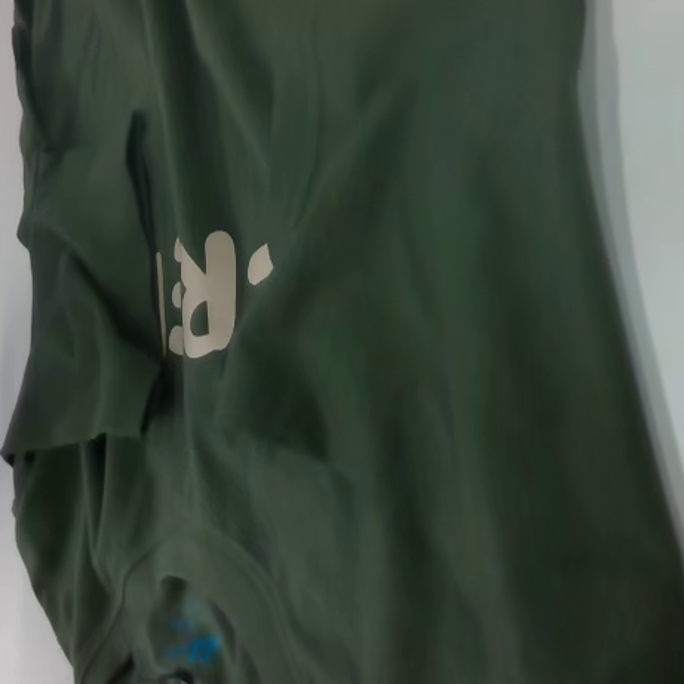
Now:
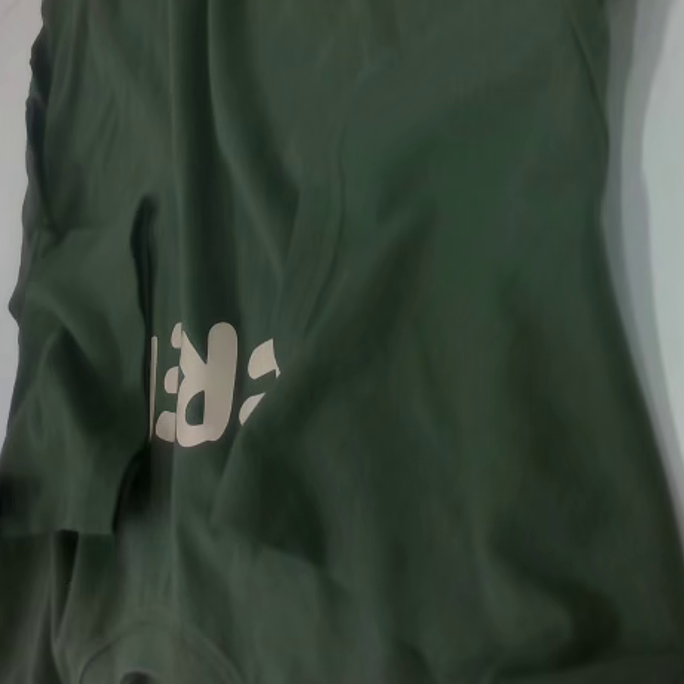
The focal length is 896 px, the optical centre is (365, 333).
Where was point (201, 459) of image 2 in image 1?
[209, 368]
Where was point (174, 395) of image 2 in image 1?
[179, 309]
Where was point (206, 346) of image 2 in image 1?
[204, 256]
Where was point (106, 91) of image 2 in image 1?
[86, 4]
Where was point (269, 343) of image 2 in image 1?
[264, 248]
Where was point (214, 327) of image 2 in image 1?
[210, 236]
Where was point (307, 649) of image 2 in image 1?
[323, 540]
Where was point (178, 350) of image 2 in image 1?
[179, 264]
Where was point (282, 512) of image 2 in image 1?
[286, 411]
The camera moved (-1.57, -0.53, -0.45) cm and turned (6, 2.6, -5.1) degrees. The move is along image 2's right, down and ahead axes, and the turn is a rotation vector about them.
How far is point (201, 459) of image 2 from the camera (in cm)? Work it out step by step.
Match in image 1: (209, 368)
Lens distortion: small
Corrected for the turn = (209, 368) rotated by (-6, -2.6, 5.1) degrees = (158, 447)
Disparity in x = 158 − 201 = -43 px
Pixels from centre = 158 − 365 = -207 px
Depth = (focal length × move right − pixels from centre × move ahead) ÷ disparity = (896 × (-1.57) − (-207) × (-0.45)) ÷ (-43) = (-1406.72 − 93.15) ÷ (-43) = -1499.87 ÷ (-43) = 34.9 cm
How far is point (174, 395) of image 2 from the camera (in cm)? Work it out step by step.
Match in image 1: (179, 309)
Lens distortion: small
Corrected for the turn = (179, 309) rotated by (-6, -2.6, 5.1) degrees = (135, 385)
Disparity in x = 135 − 174 = -39 px
Pixels from centre = 135 − 365 = -230 px
Depth = (focal length × move right − pixels from centre × move ahead) ÷ disparity = (896 × (-1.57) − (-230) × (-0.45)) ÷ (-39) = (-1406.72 − 103.5) ÷ (-39) = -1510.22 ÷ (-39) = 38.7 cm
